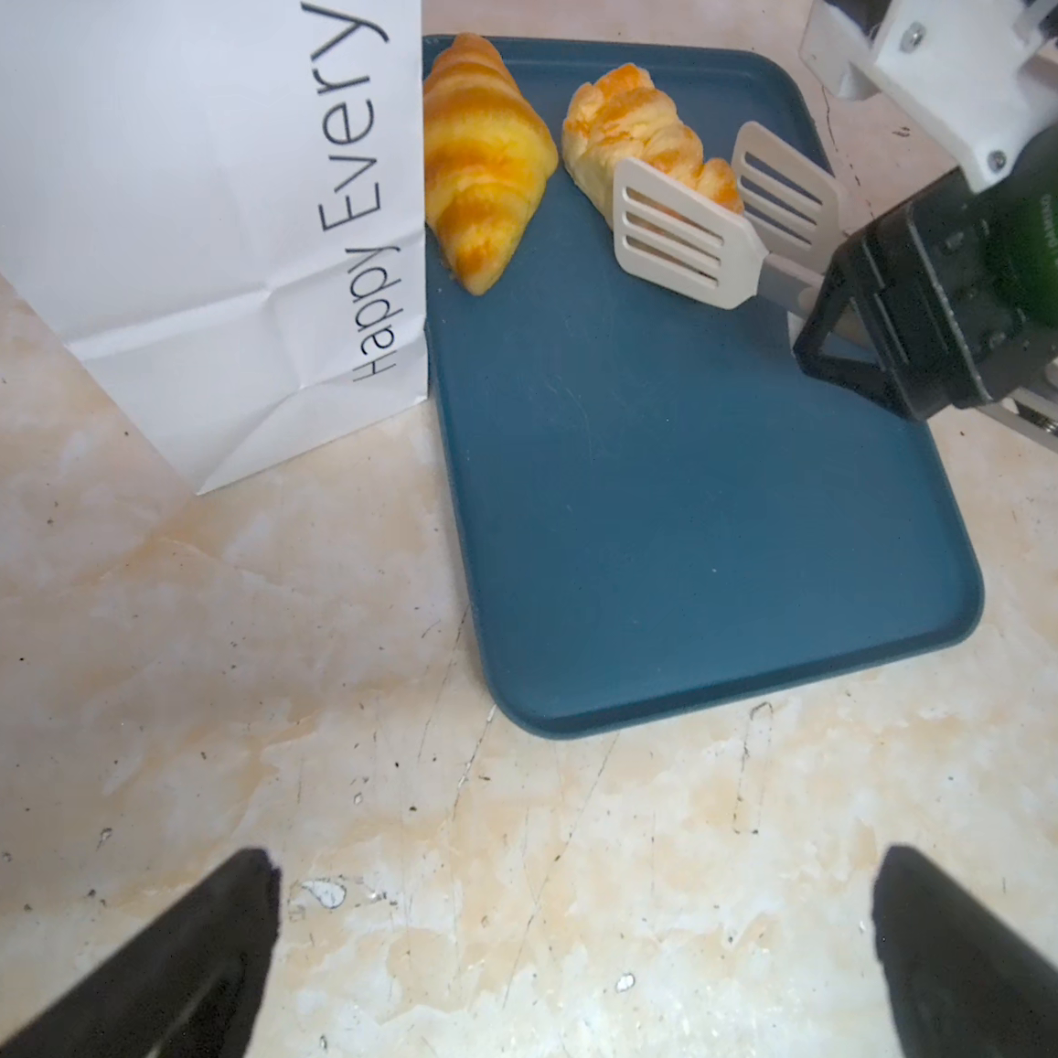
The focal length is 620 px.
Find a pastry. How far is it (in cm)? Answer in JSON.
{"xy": [491, 146], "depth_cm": 30.0}
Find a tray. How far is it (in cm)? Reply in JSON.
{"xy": [717, 543], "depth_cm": 31.3}
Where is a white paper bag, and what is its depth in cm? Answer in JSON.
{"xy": [168, 150], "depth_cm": 14.3}
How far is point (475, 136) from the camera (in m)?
0.298
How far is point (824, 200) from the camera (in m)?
0.302
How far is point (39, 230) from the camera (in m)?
0.142
